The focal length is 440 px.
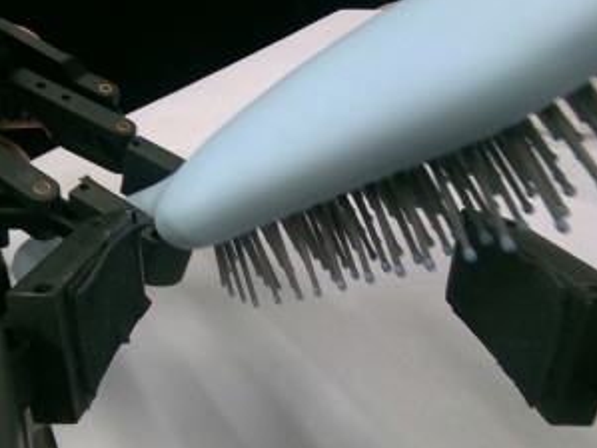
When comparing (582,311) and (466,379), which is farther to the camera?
(466,379)

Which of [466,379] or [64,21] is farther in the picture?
[64,21]

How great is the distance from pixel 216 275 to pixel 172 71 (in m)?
0.98

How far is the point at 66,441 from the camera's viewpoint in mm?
170

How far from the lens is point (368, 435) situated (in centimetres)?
15.3

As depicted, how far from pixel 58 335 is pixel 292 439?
0.12m

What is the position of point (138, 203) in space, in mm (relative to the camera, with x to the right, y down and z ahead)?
(-51, -7, 134)

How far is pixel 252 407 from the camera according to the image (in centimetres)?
16.9

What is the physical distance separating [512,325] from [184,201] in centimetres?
7.1

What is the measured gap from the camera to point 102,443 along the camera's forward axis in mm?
167

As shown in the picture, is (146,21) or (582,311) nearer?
(582,311)

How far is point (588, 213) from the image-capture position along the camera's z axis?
8.48 inches

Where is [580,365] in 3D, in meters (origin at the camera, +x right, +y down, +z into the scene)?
(0.045, 0.023, 0.073)

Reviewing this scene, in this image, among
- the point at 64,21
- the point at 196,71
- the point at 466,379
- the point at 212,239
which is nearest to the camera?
the point at 212,239

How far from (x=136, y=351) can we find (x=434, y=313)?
0.14 meters

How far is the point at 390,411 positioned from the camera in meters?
0.16

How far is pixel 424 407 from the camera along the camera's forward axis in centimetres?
15.7

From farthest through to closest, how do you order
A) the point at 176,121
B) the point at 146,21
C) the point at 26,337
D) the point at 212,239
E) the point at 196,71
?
the point at 196,71 → the point at 146,21 → the point at 176,121 → the point at 212,239 → the point at 26,337

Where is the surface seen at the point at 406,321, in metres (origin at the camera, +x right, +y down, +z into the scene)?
(0.045, 0.041, 0.187)

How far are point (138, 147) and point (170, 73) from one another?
103.3cm

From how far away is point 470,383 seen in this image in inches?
6.35

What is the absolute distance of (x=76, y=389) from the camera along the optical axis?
0.07m

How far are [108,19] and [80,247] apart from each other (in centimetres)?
107.0
